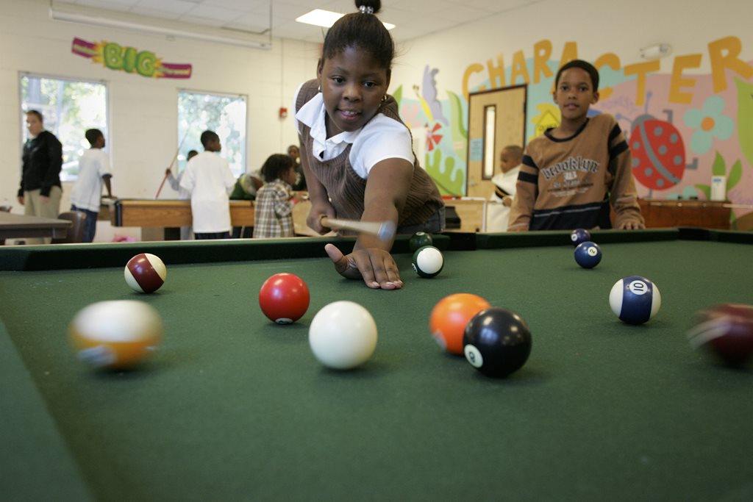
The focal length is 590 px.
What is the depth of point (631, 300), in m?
1.25
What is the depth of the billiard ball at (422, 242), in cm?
232.6
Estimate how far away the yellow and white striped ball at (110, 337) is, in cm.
87.5
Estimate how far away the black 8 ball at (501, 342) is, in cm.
85.7
